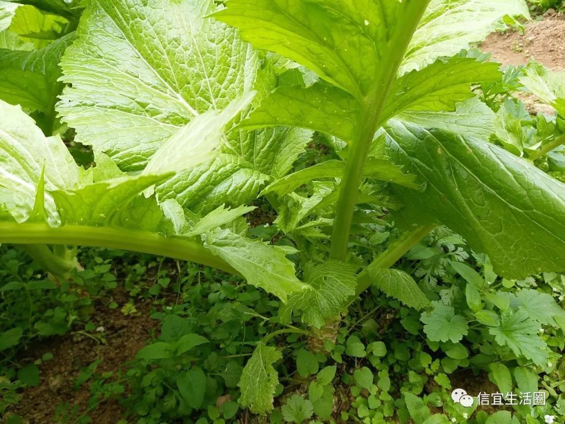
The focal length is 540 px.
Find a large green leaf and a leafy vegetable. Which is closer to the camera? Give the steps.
Large green leaf: pixel (399, 100), depth ≈ 49.4 cm
Leafy vegetable: pixel (259, 379), depth ≈ 60.8 cm
Comparison: 49.4 < 60.8
Closer: large green leaf
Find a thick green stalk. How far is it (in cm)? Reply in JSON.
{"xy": [371, 124], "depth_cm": 50.3}
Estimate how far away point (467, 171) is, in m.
0.556
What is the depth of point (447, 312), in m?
0.731
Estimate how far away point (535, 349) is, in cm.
66.9
